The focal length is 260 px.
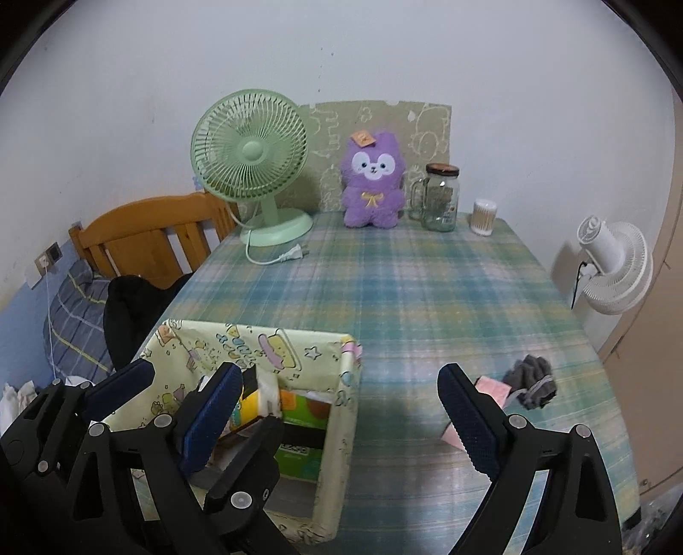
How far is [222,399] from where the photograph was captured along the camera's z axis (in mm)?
87

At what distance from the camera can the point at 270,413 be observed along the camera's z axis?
0.553 ft

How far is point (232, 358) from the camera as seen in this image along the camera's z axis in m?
0.231

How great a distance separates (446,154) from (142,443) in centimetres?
67.3

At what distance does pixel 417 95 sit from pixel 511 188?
1.095ft

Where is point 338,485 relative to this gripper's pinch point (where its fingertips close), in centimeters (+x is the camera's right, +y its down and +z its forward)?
(-0.2, 7.0, -1.0)

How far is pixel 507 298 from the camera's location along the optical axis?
0.350 metres

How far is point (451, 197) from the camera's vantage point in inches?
18.53

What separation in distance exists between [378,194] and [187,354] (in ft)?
1.468

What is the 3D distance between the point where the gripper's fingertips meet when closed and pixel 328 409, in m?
0.094

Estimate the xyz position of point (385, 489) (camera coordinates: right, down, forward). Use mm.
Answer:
(40, 170, 179)

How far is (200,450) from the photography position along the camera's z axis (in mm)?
64

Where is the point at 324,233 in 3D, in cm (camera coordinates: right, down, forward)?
(-3.1, -12.9, 55.1)

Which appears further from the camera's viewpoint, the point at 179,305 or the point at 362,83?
the point at 362,83

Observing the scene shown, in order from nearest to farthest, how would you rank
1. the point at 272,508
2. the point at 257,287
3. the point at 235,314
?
1. the point at 272,508
2. the point at 235,314
3. the point at 257,287

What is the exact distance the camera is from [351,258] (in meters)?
0.463

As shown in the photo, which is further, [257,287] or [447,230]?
[447,230]

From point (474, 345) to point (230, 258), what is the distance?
46.3 cm

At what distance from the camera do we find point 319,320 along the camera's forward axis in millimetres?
351

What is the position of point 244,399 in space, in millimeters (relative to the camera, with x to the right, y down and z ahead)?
(-70, 78, 174)

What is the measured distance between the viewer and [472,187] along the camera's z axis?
0.558m

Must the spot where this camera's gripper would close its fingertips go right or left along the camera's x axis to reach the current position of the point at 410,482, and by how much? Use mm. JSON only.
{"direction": "right", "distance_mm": 61}

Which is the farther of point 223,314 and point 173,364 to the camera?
point 223,314

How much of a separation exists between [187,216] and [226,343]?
0.606m

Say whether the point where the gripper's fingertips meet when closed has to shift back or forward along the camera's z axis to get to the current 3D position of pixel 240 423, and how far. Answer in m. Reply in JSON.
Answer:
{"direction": "forward", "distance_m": 0.035}

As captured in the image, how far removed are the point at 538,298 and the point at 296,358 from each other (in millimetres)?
389

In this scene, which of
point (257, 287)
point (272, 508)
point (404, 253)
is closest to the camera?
point (272, 508)
